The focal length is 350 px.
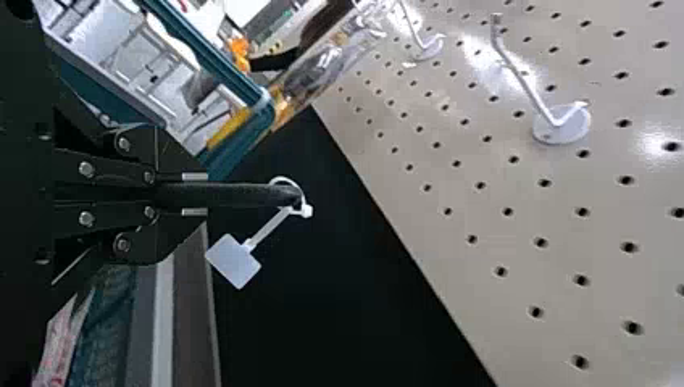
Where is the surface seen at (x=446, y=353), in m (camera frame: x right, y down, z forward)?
(0.066, 0.109, 0.234)

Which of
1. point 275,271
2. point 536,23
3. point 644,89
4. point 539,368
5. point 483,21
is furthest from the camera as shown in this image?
point 275,271

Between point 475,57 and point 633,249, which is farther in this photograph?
point 475,57

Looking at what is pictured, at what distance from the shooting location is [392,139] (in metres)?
0.33

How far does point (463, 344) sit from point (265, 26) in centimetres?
43.6

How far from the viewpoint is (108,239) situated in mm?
110

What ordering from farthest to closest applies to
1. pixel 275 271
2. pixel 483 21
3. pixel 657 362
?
pixel 275 271
pixel 483 21
pixel 657 362

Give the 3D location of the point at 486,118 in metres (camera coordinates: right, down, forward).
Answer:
(0.111, -0.059, 0.280)

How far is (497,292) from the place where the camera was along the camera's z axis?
21.0cm

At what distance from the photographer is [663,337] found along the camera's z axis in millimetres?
160

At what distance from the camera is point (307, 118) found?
0.53 m

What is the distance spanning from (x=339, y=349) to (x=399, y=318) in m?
0.06

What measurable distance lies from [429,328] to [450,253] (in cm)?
5.7

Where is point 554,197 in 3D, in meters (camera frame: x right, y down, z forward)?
(0.130, 0.004, 0.219)

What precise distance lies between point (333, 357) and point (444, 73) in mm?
276

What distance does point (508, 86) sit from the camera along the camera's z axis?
28.2 centimetres

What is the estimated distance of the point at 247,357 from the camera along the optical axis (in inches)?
14.40

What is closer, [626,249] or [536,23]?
[626,249]

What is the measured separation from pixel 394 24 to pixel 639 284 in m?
0.37

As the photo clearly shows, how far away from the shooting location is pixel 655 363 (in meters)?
0.16

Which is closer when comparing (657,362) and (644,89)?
(657,362)

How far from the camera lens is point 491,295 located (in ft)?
0.69

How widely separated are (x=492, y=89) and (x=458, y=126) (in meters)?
0.04
